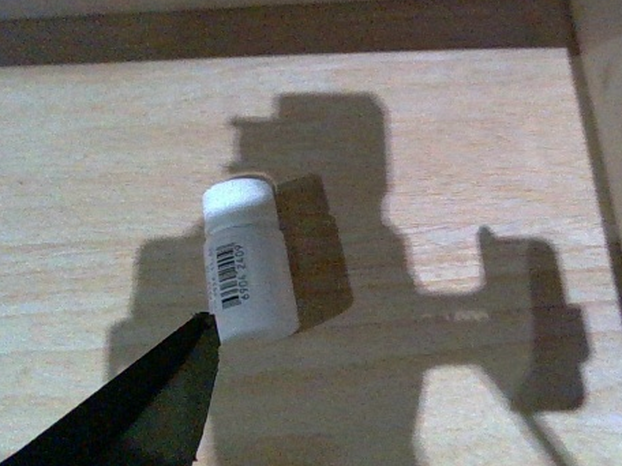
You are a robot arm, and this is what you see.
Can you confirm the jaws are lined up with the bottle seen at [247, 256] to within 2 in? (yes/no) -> no
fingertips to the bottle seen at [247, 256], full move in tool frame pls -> 2.3 in to the left, then 1.5 in down, then 3.1 in forward
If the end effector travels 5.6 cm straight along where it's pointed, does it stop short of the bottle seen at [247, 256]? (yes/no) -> yes
